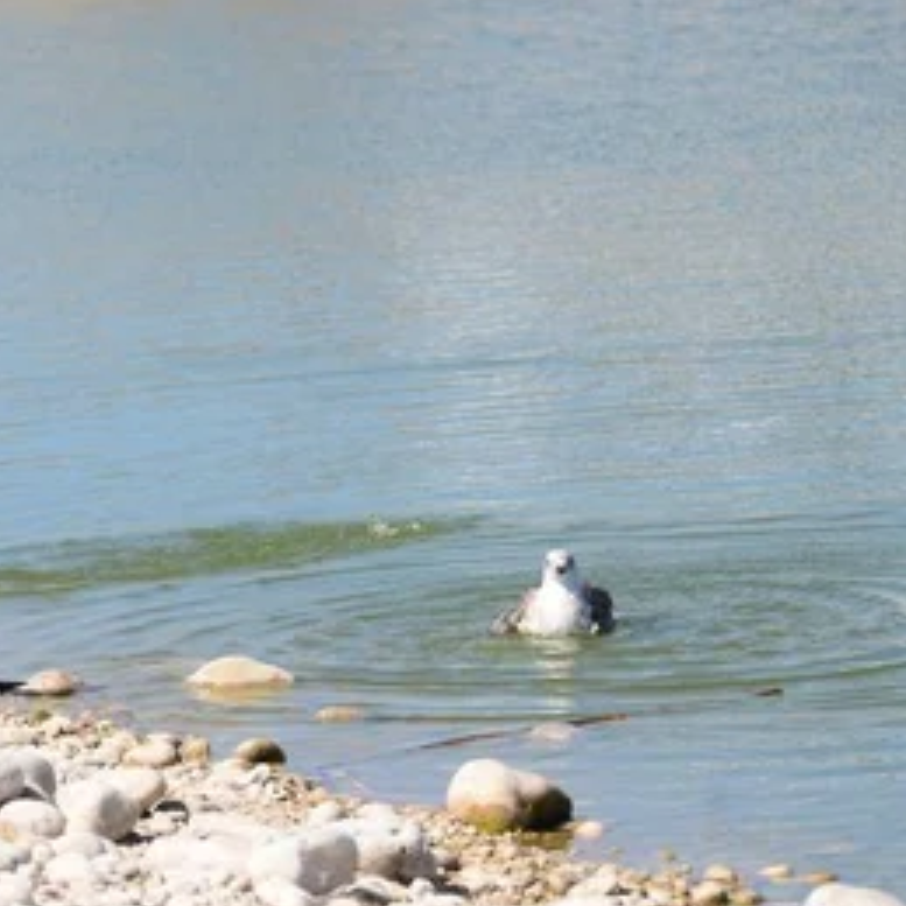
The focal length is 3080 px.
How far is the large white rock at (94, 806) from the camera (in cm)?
1341.4
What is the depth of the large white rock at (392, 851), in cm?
1282.0
